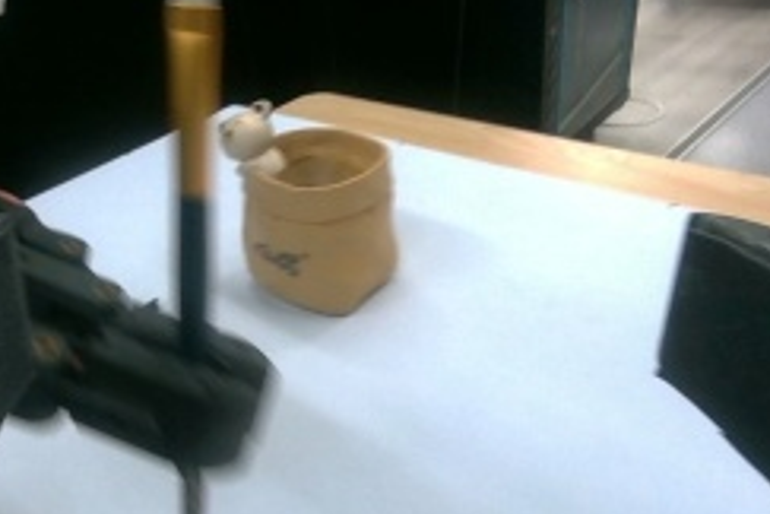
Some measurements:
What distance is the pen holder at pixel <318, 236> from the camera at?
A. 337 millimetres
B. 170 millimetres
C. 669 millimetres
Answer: A
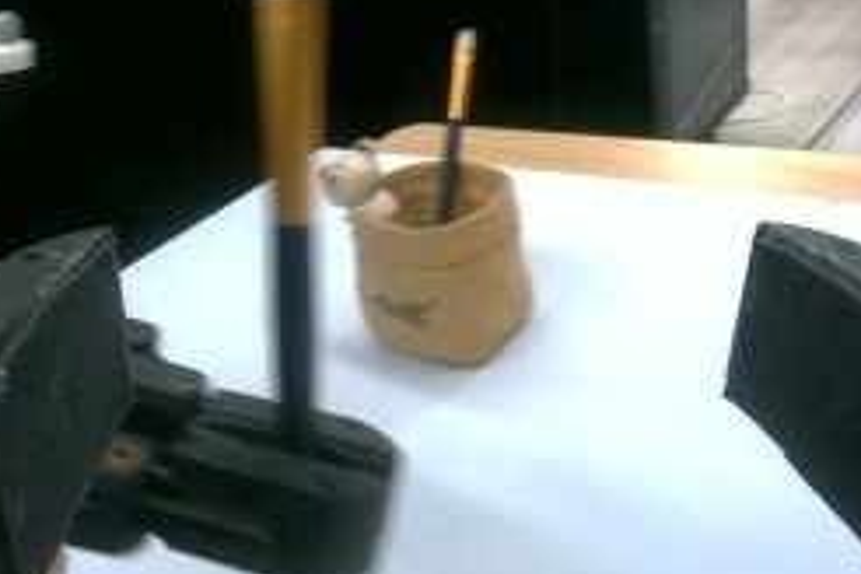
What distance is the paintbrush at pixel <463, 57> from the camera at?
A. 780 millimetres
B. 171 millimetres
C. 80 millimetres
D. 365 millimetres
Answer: D
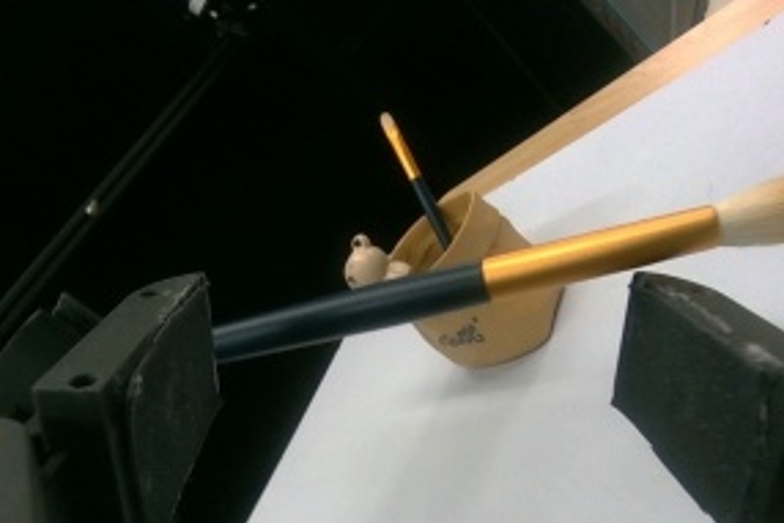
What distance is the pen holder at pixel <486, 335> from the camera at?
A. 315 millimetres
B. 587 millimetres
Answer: A
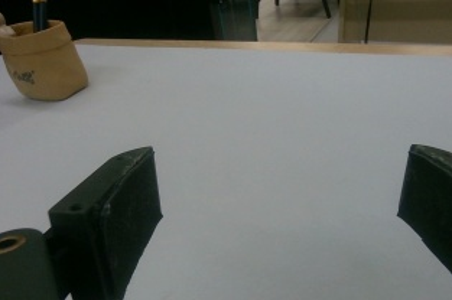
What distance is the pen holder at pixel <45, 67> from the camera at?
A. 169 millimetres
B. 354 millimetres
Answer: B
